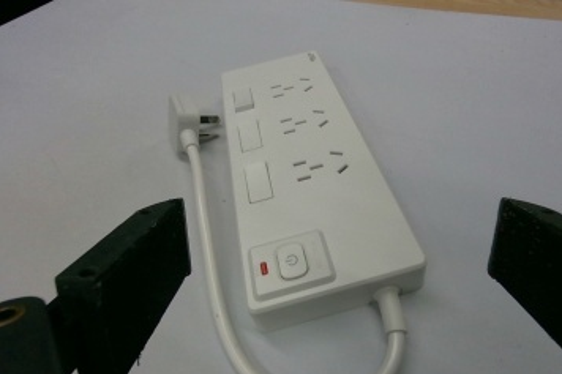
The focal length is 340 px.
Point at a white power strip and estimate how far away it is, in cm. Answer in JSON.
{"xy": [329, 248], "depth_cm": 16.7}
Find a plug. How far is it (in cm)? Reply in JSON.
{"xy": [185, 119], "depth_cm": 24.3}
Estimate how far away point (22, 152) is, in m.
0.30
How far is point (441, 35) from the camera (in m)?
0.33
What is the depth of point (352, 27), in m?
0.36
